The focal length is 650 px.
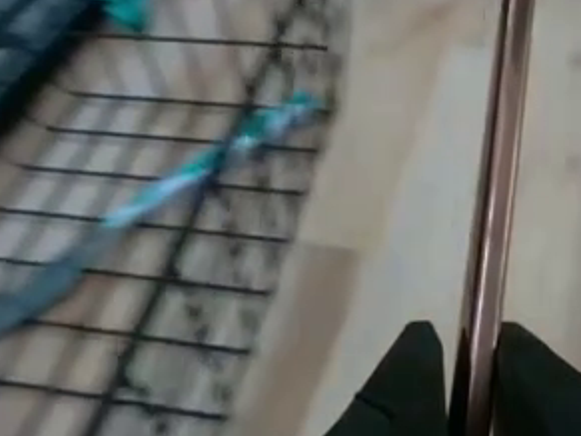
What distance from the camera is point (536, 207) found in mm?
302

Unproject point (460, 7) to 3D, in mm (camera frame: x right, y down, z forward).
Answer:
(114, -141, 423)

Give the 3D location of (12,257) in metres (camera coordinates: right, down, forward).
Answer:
(-0.134, 0.020, 0.355)

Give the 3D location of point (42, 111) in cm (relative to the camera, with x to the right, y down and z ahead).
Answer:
(-14.5, -6.4, 43.1)

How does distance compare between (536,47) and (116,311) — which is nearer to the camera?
(116,311)

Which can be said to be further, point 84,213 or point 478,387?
point 84,213

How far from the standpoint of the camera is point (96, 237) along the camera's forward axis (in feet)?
1.16

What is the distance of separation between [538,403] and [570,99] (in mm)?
317

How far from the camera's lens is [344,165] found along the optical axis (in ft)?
1.15

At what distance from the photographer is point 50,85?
446 millimetres

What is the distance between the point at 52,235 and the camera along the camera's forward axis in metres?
0.36

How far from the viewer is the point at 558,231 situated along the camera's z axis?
290 millimetres

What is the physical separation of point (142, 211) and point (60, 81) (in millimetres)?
140

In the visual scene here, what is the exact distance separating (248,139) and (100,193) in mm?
83

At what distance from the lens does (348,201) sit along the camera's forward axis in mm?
331

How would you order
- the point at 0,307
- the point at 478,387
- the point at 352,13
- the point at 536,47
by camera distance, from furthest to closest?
the point at 352,13 > the point at 536,47 > the point at 0,307 > the point at 478,387

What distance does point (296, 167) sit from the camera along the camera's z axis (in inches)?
13.97

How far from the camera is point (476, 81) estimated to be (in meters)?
0.37

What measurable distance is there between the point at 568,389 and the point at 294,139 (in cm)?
30.5

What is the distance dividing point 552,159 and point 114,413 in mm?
238

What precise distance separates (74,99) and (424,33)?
22.1 cm

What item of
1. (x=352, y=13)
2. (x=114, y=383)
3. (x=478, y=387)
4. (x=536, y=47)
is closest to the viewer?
(x=478, y=387)
